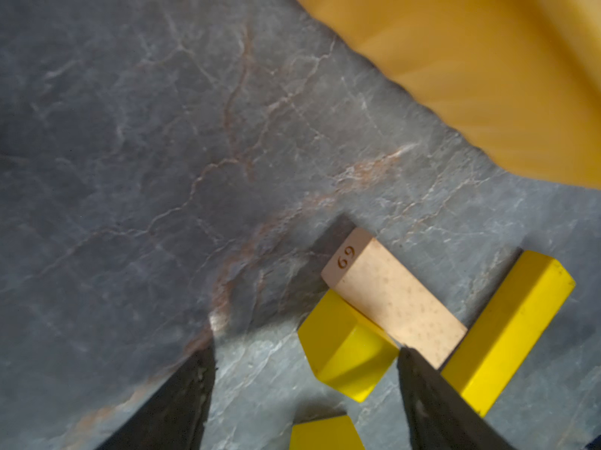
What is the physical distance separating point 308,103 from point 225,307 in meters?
0.08

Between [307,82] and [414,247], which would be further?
[414,247]

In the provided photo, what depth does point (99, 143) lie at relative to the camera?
75 millimetres

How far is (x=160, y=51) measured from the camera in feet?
0.24

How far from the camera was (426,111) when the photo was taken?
105 mm

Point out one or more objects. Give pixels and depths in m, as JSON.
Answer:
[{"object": "small yellow block", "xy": [346, 347], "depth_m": 0.088}, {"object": "tan block", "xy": [392, 299], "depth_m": 0.104}]

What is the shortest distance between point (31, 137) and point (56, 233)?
0.087ft

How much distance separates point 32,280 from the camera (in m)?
0.08

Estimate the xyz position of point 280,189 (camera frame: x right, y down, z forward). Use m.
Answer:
(-0.008, -0.012, 0.095)

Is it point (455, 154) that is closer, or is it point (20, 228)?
point (20, 228)

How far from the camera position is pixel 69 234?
0.259 ft

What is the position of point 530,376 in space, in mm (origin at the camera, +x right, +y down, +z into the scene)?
(161, 100, 179)

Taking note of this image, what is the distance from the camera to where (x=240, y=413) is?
114mm

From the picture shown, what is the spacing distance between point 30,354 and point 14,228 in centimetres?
4.1

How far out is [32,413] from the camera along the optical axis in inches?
3.50

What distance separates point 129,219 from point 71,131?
28mm

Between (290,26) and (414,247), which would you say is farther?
(414,247)

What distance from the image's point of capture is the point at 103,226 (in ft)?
0.27
